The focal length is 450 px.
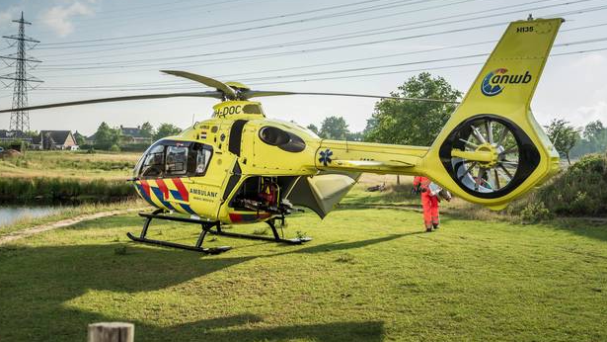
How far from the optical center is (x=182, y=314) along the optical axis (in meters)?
6.63

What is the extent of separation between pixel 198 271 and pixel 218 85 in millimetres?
4146

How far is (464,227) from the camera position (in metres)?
13.9

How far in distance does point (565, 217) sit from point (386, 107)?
18.3 m

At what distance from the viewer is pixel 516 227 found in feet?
45.5

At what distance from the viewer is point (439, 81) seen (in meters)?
31.3

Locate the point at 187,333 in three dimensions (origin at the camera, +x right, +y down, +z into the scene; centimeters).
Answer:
(-152, 212, 592)

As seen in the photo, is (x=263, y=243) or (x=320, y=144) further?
(x=263, y=243)

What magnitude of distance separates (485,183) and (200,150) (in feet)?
21.2

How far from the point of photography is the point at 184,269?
918 centimetres

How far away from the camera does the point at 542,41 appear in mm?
6827

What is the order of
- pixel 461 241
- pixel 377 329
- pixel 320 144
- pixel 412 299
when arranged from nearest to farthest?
pixel 377 329
pixel 412 299
pixel 320 144
pixel 461 241

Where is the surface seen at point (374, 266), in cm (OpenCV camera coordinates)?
(144, 194, 920)

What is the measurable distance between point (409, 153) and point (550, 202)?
10.9 metres

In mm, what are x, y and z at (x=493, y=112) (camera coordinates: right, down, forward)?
(3028, -933, 7169)

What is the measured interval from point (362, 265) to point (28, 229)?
10.4m

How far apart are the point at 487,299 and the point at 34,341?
6396 mm

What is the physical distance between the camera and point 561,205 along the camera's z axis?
1587 centimetres

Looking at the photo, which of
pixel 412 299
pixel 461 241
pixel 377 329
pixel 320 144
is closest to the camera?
pixel 377 329

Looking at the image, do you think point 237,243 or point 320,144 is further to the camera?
point 237,243

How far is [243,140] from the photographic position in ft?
33.6

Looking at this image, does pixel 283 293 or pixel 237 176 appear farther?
pixel 237 176

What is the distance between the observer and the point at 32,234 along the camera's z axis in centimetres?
1259
